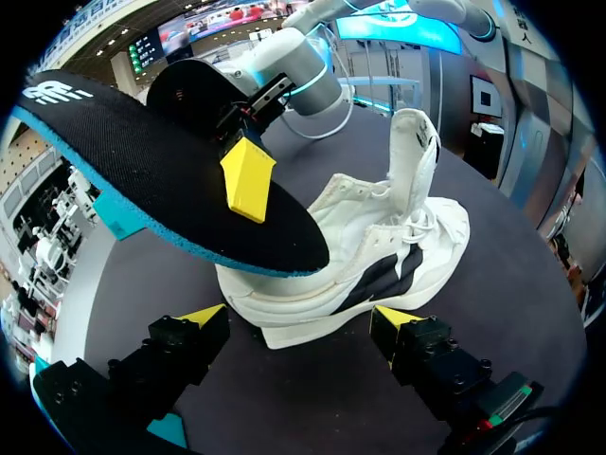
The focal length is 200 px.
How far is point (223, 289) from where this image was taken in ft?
0.45

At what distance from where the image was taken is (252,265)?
7.3 cm

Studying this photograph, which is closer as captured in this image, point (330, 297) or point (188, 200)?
point (188, 200)

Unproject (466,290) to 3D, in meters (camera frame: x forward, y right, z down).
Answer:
(0.174, 0.200, 0.070)

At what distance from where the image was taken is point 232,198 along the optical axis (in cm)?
8.4

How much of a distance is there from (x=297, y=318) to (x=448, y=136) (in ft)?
7.11

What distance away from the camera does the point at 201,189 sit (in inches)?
2.99

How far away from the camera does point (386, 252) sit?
0.13 m

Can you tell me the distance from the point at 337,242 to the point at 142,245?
43.0 cm

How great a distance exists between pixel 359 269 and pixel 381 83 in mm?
2574

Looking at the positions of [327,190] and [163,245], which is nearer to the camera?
[327,190]

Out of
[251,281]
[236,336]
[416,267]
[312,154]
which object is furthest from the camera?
[312,154]

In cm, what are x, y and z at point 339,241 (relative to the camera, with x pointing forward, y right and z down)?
(19.6, 3.8, 0.9)

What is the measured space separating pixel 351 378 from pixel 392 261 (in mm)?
118

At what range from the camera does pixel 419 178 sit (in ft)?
0.32

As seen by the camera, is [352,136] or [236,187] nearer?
[236,187]

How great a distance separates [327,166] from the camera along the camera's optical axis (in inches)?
16.12

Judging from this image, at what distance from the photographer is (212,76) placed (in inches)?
4.33

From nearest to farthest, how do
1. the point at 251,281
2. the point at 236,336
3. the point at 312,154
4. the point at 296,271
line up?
the point at 296,271, the point at 251,281, the point at 236,336, the point at 312,154

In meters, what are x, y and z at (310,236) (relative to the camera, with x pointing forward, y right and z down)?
(0.129, 0.006, 0.003)

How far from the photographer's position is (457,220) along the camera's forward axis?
17.1 cm

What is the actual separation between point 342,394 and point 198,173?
205 millimetres

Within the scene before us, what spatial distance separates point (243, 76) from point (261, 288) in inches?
9.39
